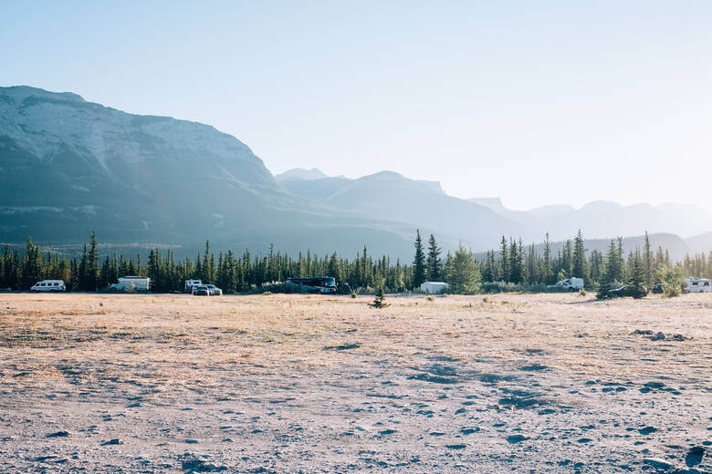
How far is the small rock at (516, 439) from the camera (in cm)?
797.3
